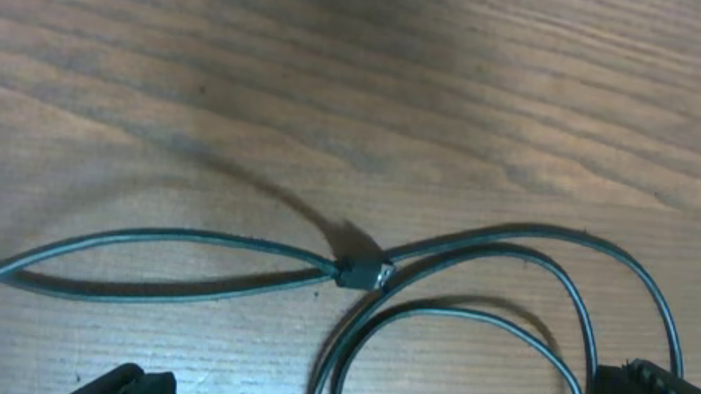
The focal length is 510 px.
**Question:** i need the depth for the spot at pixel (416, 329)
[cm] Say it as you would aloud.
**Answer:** Twenty-three centimetres.

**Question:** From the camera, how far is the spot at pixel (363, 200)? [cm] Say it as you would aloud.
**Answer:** Twenty-three centimetres.

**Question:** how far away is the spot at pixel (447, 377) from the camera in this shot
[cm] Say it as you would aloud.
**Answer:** Twenty-four centimetres.

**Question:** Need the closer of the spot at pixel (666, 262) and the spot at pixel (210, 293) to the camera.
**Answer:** The spot at pixel (210, 293).

